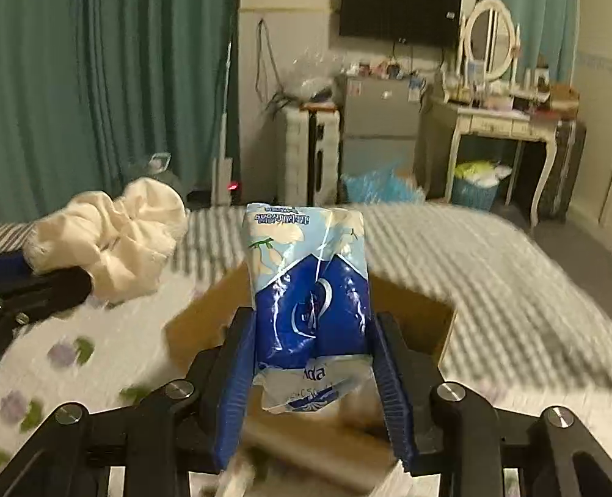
pixel column 204, row 464 or pixel column 411, row 115 in front: Pixel column 204, row 464
pixel column 236, row 413/pixel column 451, row 69 farther from lens: Pixel column 451, row 69
pixel column 32, row 124 rearward offset from pixel column 575, row 300: 830 millimeters
pixel column 207, row 396 depth (from camera): 80 millimeters
distance pixel column 32, row 124 to pixel column 207, row 396: 1793 millimeters
